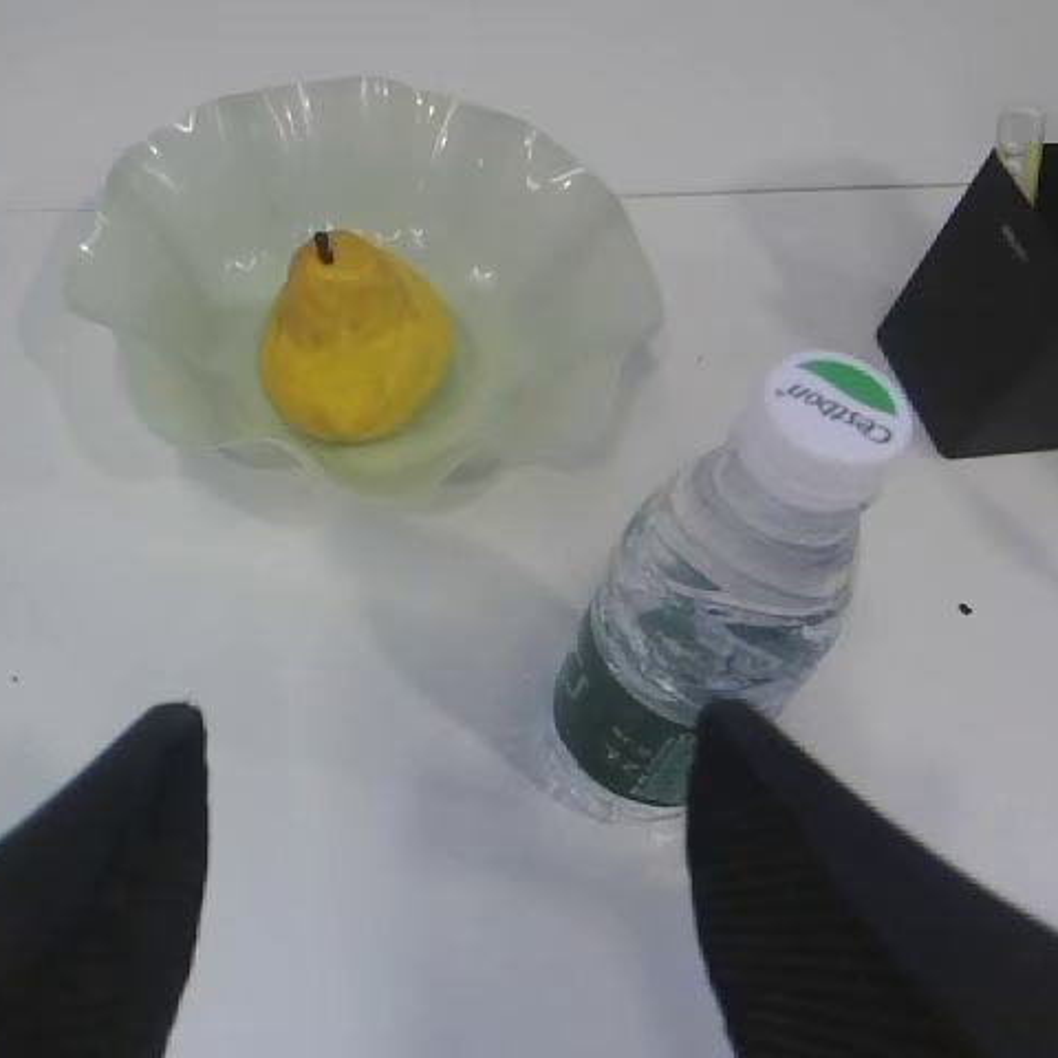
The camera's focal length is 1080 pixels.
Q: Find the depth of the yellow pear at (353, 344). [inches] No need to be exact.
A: ~15 inches
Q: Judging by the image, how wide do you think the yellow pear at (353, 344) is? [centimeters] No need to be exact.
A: ~7 centimeters
